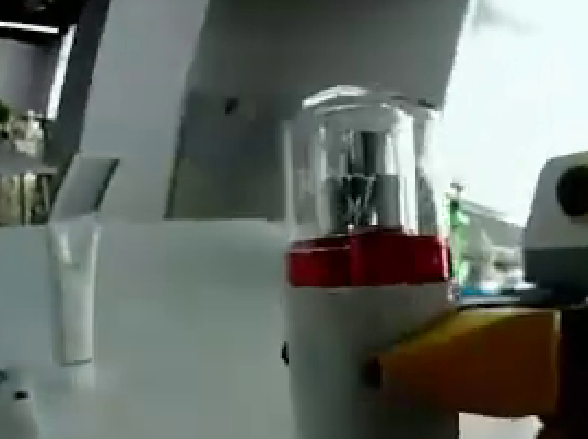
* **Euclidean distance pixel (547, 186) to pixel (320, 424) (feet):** 0.5
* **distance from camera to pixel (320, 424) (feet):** 0.3
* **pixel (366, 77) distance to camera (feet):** 9.3
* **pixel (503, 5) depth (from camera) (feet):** 7.6
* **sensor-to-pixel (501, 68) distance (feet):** 7.6
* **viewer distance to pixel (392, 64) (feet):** 9.0
